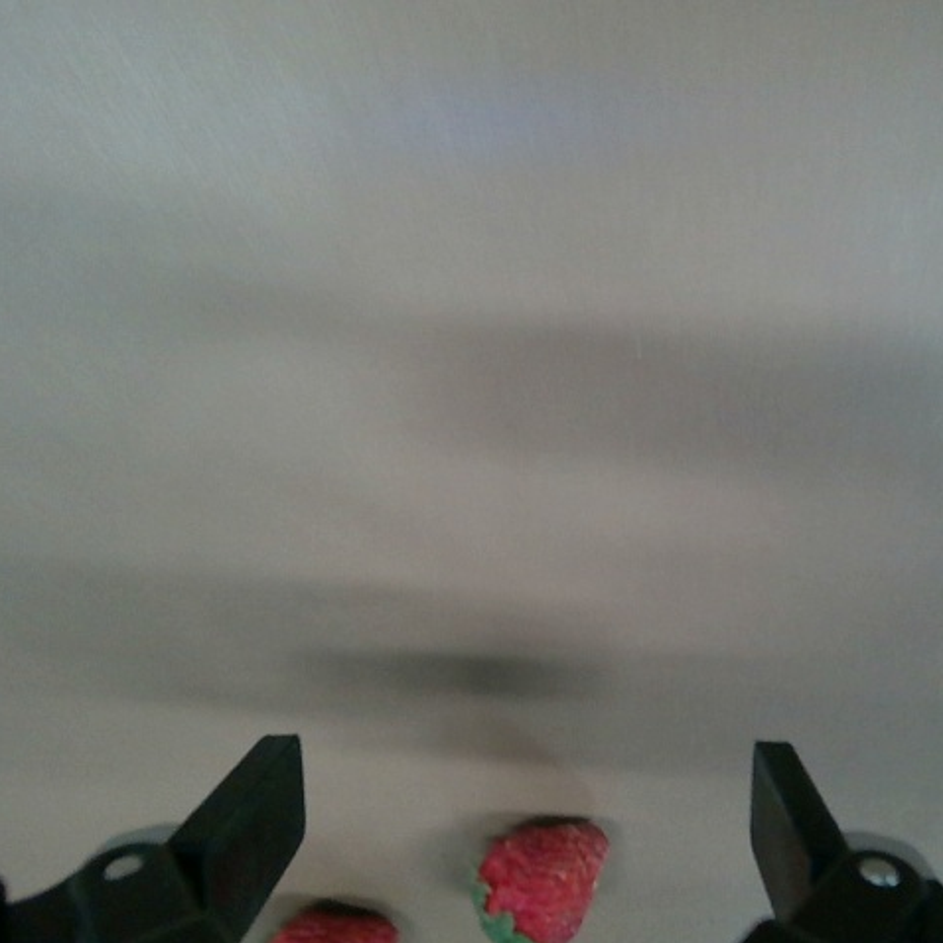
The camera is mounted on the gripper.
> Robot, how far up or down in your own frame do you need to shift to line up with the small red strawberry at pixel (537, 872)?
Down by 0.045 m
> Along the direction of approach, how far does the small red strawberry at pixel (537, 872) lie ahead of the tips?
~0.026 m
